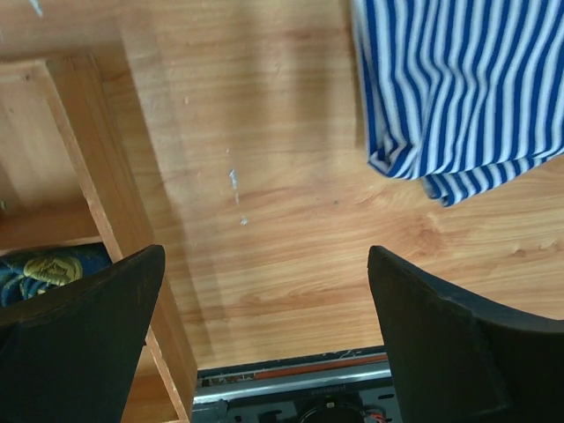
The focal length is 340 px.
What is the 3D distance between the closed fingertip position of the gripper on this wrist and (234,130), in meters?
0.092

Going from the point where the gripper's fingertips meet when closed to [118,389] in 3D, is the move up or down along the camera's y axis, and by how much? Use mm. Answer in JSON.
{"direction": "down", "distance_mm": 39}

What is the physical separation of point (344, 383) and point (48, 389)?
0.307 m

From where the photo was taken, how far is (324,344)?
30.2 cm

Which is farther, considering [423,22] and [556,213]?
[556,213]

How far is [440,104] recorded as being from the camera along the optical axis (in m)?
0.182

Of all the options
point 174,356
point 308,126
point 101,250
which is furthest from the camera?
point 174,356

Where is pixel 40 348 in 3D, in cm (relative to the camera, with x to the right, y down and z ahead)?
(-5.2, 3.0, 7.4)

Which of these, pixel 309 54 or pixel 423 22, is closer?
pixel 423 22

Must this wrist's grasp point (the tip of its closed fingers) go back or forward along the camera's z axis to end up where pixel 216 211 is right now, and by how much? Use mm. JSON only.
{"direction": "forward", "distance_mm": 84}

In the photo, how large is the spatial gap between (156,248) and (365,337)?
22.5 centimetres

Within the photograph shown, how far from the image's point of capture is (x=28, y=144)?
0.203m

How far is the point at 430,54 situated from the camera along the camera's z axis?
17.4 cm

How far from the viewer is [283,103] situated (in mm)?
203

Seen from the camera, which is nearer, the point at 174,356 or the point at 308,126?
the point at 308,126

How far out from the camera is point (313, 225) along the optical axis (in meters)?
0.243

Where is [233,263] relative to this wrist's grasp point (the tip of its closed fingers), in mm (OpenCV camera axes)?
(-27, 20, 105)

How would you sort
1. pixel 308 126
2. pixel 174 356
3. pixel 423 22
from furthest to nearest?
pixel 174 356
pixel 308 126
pixel 423 22

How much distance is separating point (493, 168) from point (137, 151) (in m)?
0.221

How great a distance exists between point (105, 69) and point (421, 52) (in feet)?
0.553

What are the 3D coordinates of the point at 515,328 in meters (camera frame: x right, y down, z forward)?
(0.042, 0.021, 0.061)

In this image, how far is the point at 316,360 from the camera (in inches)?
12.32

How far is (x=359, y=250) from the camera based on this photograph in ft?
0.843

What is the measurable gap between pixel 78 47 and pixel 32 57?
0.086 ft

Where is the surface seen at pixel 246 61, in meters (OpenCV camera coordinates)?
(-0.019, -0.083, 0.191)

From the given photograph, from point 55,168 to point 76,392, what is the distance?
6.60 inches

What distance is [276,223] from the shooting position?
0.789 ft
